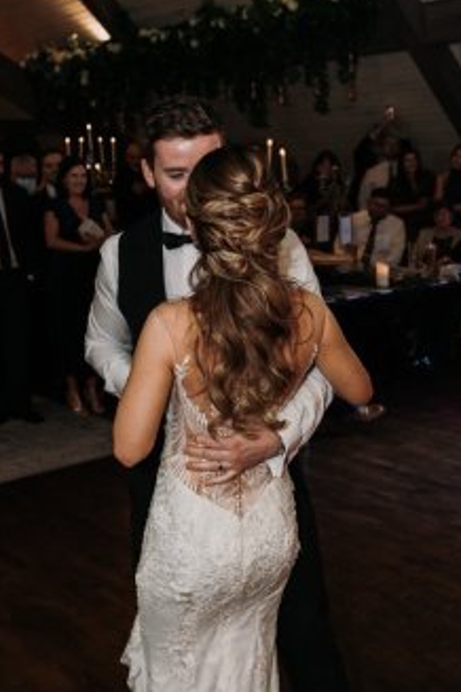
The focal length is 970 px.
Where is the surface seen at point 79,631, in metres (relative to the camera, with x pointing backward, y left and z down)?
(-3.34, 0.53, 1.00)

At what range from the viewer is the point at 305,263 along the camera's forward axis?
2.03 metres

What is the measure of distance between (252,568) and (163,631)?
8.5 inches

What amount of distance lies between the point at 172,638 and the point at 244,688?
0.18m

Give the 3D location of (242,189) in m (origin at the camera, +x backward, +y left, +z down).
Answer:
(-1.55, -0.02, -0.25)

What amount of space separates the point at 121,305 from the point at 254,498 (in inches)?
24.7

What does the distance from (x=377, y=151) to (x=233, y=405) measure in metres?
8.35

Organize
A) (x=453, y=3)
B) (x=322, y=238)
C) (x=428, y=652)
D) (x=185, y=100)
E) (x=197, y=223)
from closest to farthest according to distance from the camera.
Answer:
(x=197, y=223) → (x=185, y=100) → (x=428, y=652) → (x=322, y=238) → (x=453, y=3)

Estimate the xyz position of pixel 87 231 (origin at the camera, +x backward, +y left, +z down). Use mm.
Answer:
(-6100, 901, -719)

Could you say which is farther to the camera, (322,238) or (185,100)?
(322,238)

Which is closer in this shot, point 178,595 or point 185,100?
point 178,595

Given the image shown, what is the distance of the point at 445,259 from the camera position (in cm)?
719

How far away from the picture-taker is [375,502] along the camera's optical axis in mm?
4526

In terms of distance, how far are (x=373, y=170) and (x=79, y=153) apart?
9.25 feet

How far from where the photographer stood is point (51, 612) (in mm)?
3495

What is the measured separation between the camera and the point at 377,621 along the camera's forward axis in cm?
338

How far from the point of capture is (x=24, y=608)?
11.6ft

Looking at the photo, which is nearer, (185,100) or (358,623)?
(185,100)

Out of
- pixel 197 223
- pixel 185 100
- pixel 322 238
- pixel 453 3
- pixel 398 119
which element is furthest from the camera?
pixel 398 119

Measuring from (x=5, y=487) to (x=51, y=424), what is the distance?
113 cm

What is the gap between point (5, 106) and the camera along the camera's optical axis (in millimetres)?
14484

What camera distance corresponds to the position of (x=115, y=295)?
7.24ft

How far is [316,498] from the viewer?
14.9 ft
